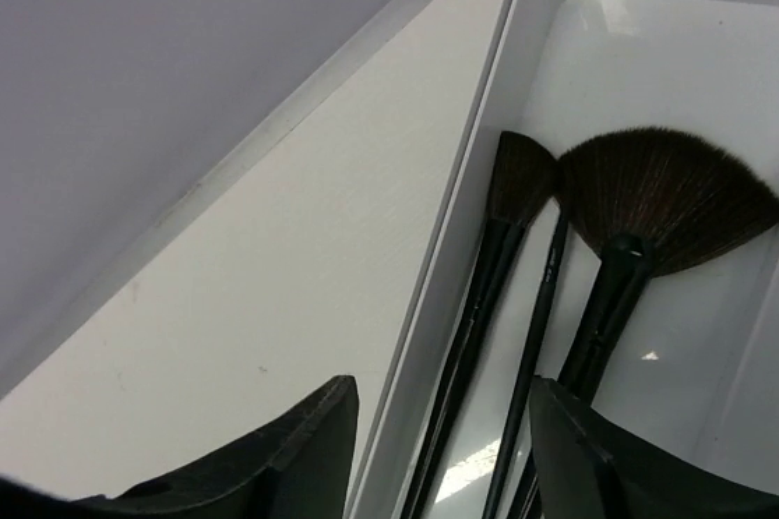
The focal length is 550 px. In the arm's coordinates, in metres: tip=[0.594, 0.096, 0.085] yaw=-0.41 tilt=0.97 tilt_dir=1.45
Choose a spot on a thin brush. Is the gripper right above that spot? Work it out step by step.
Thin brush: at (521, 385)
Where the gripper would land: (513, 376)
Error right in the image ≈ 0.003 m
Error up in the image ≈ -0.003 m
Image right, in the arm's axes = (cos(yaw), sin(yaw)) = (cos(-0.41), sin(-0.41)) = (0.917, -0.399)
Image up, in the arm's axes = (-sin(yaw), cos(yaw)) = (0.399, 0.917)
Move = error right × image right + error up × image up = 0.003 × (0.917, -0.399) + (-0.003) × (0.399, 0.917) = (0.002, -0.004) m
Goal = tip + move = (0.594, 0.096) + (0.002, -0.004) = (0.596, 0.092) m
Length of the move = √(0.002² + (-0.004)²) = 0.004 m
Lined up (within 0.02 m)? 0.004 < 0.02, so yes
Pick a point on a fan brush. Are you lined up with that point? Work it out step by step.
Fan brush: at (656, 204)
Where the gripper would land: (513, 376)
Error right in the image ≈ 0.053 m
Error up in the image ≈ 0.060 m
Image right, in the arm's axes = (cos(yaw), sin(yaw)) = (cos(-0.41), sin(-0.41)) = (0.917, -0.399)
Image up, in the arm's axes = (-sin(yaw), cos(yaw)) = (0.399, 0.917)
Move = error right × image right + error up × image up = 0.053 × (0.917, -0.399) + 0.060 × (0.399, 0.917) = (0.073, 0.034) m
Goal = tip + move = (0.594, 0.096) + (0.073, 0.034) = (0.667, 0.130) m
Length of the move = √(0.073² + 0.034²) = 0.081 m
Lined up (within 0.02 m)? 0.081 ≥ 0.02, so no
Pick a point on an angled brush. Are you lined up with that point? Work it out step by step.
Angled brush: at (482, 329)
Where the gripper would land: (513, 376)
Error right in the image ≈ -0.010 m
Error up in the image ≈ 0.018 m
Image right, in the arm's axes = (cos(yaw), sin(yaw)) = (cos(-0.41), sin(-0.41)) = (0.917, -0.399)
Image up, in the arm's axes = (-sin(yaw), cos(yaw)) = (0.399, 0.917)
Move = error right × image right + error up × image up = -0.010 × (0.917, -0.399) + 0.018 × (0.399, 0.917) = (-0.002, 0.020) m
Goal = tip + move = (0.594, 0.096) + (-0.002, 0.020) = (0.592, 0.116) m
Length of the move = √((-0.002)² + 0.020²) = 0.02010 m
Lined up (within 0.02 m)? 0.02010 ≥ 0.02, so no
